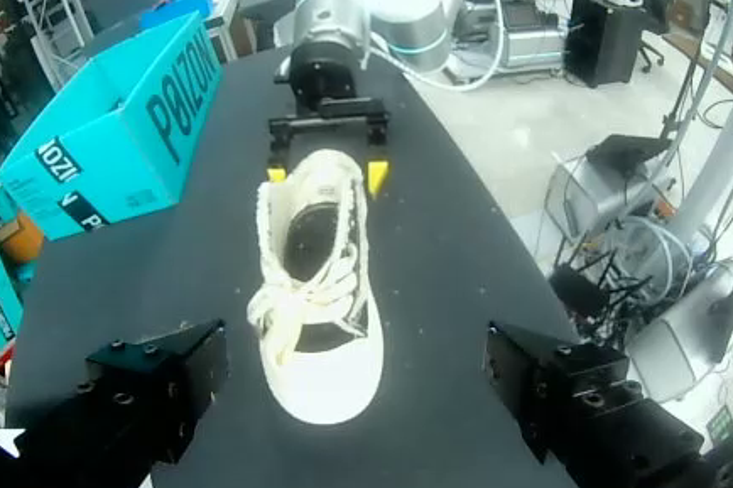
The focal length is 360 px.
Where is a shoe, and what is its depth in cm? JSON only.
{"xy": [313, 311], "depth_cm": 23.4}
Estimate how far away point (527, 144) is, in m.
1.485
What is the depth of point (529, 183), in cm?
132.0
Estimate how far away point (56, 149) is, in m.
0.320
